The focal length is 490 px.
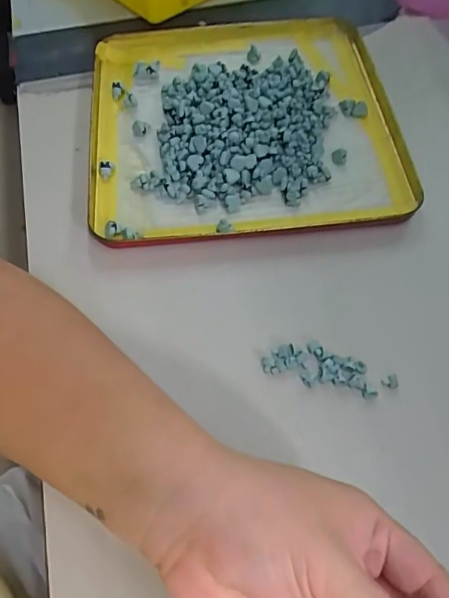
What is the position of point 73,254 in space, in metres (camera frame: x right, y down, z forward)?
(-0.109, -0.032, 0.355)

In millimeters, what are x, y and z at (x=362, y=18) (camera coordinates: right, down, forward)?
(140, -284, 502)

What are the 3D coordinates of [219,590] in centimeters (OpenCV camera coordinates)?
(-0.2, 10.9, 18.3)

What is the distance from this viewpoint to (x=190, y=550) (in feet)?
0.60

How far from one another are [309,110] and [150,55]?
168 millimetres

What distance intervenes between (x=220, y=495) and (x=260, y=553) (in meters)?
0.02

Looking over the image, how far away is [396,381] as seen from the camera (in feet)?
0.97

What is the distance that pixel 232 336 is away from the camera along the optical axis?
314 millimetres

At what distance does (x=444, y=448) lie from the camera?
0.28 metres

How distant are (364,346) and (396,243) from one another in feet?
0.29

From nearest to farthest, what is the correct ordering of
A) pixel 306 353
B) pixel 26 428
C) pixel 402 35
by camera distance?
pixel 26 428 < pixel 306 353 < pixel 402 35

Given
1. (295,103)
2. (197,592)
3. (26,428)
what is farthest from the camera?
(295,103)

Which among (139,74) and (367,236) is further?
(139,74)

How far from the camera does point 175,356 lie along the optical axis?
1.032 feet

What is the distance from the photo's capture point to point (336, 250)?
342 mm

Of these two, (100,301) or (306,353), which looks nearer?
(306,353)

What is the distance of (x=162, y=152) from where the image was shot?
0.38 meters

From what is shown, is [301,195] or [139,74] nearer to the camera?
[301,195]

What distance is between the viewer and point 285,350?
0.30 meters

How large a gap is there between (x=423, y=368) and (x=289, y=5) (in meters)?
0.43

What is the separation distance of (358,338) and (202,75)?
0.862 ft

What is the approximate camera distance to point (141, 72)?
0.43 meters

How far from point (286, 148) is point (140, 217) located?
0.12 m
